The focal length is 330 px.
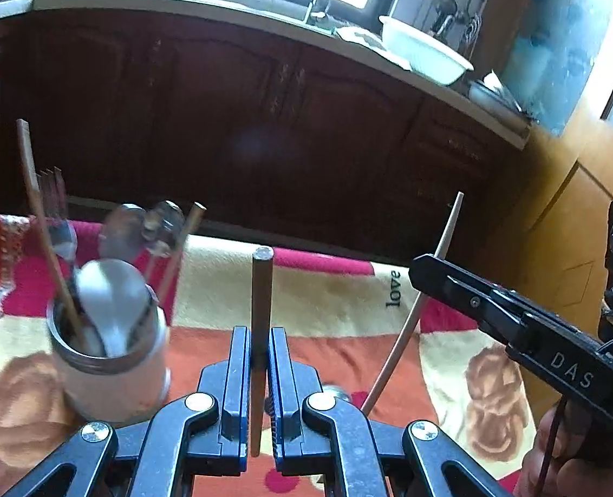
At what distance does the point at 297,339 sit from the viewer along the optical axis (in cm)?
38.8

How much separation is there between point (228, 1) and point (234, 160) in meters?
0.724

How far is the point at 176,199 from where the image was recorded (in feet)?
3.522

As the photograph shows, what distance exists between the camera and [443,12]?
1.111 metres

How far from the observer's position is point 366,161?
1062mm

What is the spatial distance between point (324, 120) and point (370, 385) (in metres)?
0.788

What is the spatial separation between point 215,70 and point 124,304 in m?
0.798

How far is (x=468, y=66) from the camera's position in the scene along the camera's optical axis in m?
0.902

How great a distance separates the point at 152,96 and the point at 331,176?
0.614 meters

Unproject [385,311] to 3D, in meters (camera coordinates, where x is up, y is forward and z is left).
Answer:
(-0.086, 0.449, -0.110)

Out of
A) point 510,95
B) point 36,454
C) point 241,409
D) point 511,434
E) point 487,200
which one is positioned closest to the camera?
point 241,409

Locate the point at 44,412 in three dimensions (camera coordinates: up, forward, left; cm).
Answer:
(-15.3, 20.8, 23.5)

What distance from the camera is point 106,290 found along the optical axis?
0.671ft

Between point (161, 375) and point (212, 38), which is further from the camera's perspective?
point (212, 38)

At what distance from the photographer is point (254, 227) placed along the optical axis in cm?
120.1

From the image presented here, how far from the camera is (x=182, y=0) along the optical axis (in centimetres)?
63.3

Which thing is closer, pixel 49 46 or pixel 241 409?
pixel 241 409

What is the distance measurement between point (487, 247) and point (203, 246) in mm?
1192

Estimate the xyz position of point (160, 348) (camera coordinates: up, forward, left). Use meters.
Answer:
(-0.072, 0.214, 0.102)

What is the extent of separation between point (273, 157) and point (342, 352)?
0.757 m

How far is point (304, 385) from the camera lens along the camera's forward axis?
3.56 inches

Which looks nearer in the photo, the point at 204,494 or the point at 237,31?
the point at 204,494

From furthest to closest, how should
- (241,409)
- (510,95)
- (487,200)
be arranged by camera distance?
(487,200) → (510,95) → (241,409)
